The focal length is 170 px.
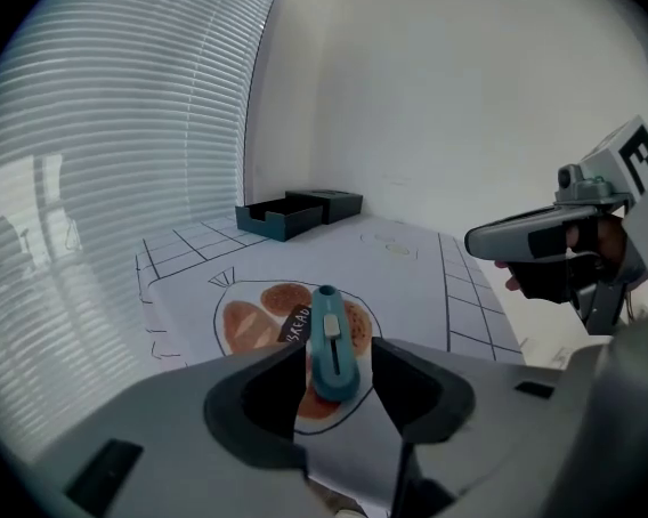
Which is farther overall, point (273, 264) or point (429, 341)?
point (273, 264)

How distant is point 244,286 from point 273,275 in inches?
1.45

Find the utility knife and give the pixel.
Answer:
(331, 351)

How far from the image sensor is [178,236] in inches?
11.35

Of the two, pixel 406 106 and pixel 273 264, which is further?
pixel 406 106

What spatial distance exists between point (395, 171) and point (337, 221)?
27.2cm

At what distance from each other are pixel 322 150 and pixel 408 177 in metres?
0.339

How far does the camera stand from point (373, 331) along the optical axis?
5.45 inches

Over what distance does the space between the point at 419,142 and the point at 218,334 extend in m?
0.644

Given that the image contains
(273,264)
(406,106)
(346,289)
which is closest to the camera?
(346,289)

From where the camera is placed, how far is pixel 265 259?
0.239 m

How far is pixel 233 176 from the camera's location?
1.429 feet

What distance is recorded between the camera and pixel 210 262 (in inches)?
8.54

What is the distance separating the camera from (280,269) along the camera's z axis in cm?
21.9

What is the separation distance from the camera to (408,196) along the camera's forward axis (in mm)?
500

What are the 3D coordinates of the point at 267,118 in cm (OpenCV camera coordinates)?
(-17.5, -41.9, 42.1)

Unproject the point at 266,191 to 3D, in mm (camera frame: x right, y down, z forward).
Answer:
(-185, -215, 517)

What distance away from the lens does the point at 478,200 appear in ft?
1.281
